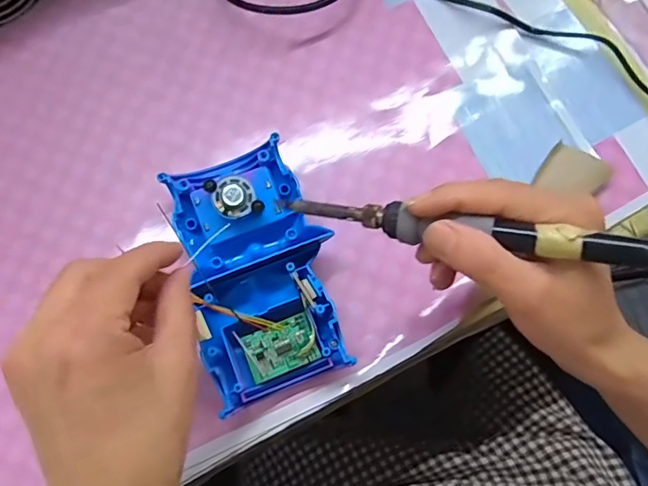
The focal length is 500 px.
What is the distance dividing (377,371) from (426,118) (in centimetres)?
18.5

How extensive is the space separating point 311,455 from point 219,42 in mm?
387

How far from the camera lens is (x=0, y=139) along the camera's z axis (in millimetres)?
364

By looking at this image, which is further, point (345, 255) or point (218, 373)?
point (345, 255)

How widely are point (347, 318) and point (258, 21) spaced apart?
0.238m

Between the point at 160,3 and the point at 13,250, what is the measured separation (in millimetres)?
218

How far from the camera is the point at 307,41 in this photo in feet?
1.257

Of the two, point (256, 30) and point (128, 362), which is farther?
point (256, 30)

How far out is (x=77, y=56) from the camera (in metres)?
0.381

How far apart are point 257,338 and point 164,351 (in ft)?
0.309

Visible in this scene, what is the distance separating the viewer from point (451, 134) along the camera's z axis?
1.185 ft

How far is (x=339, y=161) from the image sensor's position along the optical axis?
35.2 centimetres

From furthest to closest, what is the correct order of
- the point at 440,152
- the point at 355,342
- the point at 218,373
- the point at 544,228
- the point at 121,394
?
the point at 440,152
the point at 355,342
the point at 218,373
the point at 544,228
the point at 121,394

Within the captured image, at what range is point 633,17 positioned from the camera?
0.389 m

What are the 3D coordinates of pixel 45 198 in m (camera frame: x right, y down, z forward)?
(-0.198, -0.032, 0.353)

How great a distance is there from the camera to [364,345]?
322 mm

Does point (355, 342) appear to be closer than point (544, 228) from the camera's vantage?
No

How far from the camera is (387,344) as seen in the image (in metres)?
0.321

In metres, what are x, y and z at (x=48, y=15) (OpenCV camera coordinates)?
(-0.220, -0.181, 0.396)

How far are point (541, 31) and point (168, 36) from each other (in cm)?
28.8

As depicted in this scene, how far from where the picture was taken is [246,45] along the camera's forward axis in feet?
1.269

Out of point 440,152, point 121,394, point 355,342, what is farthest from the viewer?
point 440,152

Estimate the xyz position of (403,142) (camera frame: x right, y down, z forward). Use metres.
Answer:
(0.057, -0.073, 0.361)
